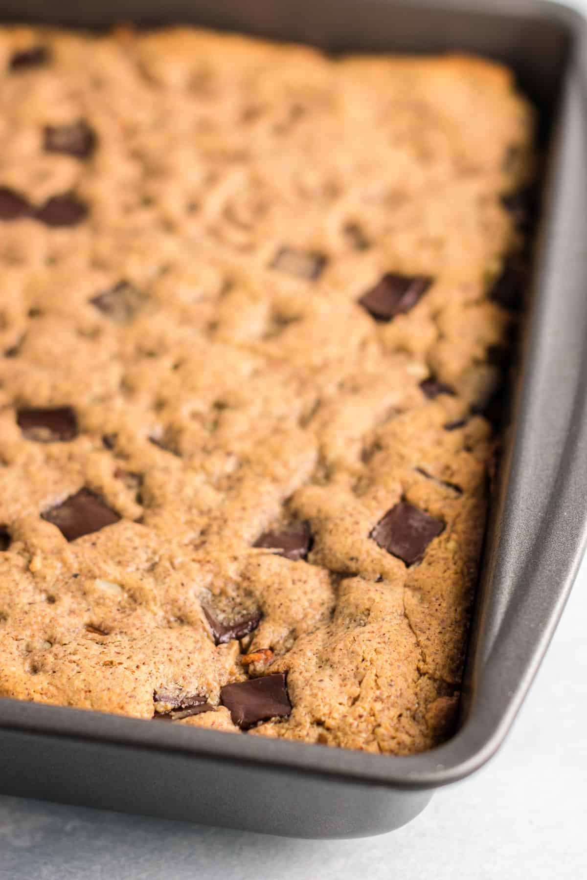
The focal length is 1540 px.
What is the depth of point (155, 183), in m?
0.421
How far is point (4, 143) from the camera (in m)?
0.431
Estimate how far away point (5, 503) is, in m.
0.337
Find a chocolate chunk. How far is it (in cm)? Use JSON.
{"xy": [81, 515], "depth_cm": 33.5}
